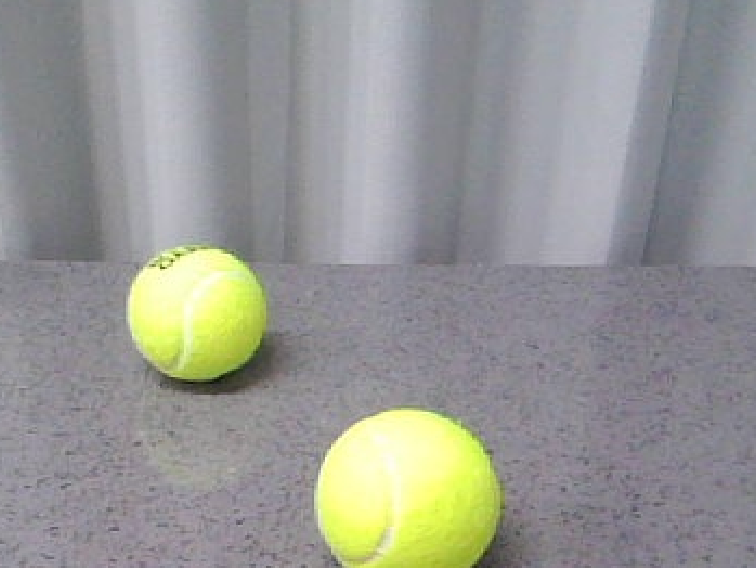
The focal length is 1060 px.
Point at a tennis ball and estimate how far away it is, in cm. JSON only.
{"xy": [410, 499], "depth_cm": 36.2}
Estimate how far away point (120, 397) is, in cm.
52.8
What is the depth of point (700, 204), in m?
0.69
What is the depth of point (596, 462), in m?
0.48
